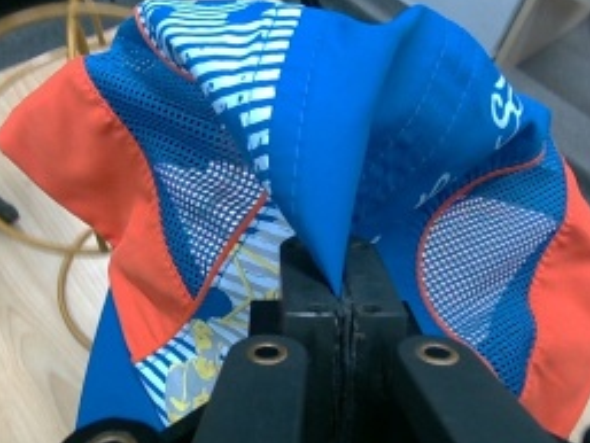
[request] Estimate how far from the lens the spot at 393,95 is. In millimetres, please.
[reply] 108 millimetres
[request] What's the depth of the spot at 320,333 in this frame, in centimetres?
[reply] 8 centimetres
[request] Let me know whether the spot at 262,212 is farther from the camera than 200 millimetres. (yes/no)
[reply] no
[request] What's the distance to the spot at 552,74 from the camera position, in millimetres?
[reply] 1666 millimetres
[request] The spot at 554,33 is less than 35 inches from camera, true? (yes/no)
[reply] no
